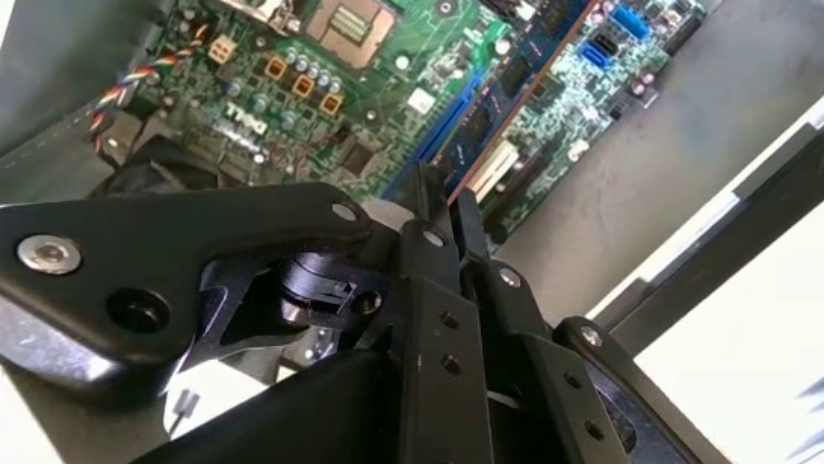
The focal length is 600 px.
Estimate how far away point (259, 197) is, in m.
0.102
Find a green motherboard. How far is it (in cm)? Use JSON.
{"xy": [331, 97], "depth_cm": 34.6}
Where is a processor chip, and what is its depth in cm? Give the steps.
Position in the image: (353, 21)
Edges: (320, 4), (382, 43)
Size in the image = √((382 − 320)² + (43 − 4)²) = 73 px
Real size ≈ 3.9 cm
Distance from the camera = focal length × real size / size in the image = 600 × 3.9 / 73 = 32.1 cm
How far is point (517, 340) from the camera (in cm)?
9.9
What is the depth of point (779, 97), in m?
0.246
